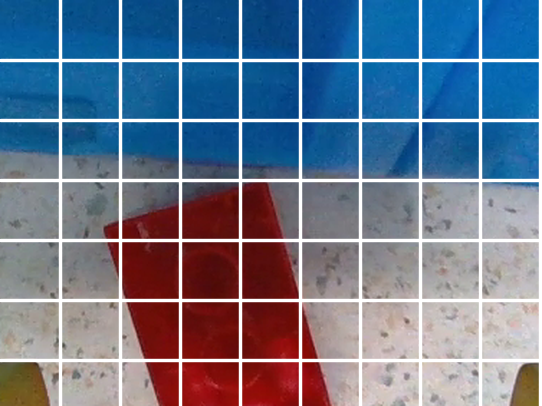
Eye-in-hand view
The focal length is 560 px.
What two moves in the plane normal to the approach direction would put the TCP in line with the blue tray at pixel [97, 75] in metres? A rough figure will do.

left 0.02 m, up 0.05 m

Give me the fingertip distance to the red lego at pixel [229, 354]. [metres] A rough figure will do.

about 0.02 m

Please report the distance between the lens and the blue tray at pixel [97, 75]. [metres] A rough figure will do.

about 0.07 m

